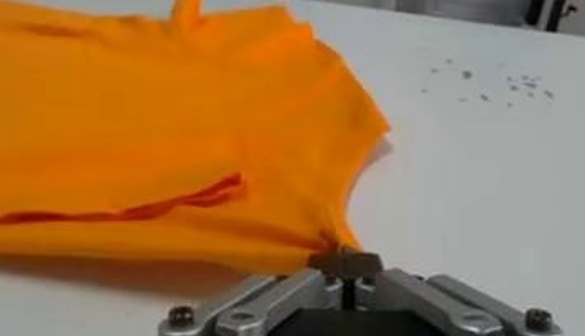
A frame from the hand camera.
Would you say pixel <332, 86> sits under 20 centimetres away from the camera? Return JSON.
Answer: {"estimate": false}
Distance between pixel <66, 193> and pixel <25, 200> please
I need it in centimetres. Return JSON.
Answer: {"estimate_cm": 2.0}
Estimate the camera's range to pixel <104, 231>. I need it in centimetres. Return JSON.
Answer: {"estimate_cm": 27.0}
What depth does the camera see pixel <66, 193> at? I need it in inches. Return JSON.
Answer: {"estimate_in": 11.7}
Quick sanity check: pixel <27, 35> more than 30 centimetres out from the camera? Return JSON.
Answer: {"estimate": true}
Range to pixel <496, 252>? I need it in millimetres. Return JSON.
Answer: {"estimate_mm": 283}
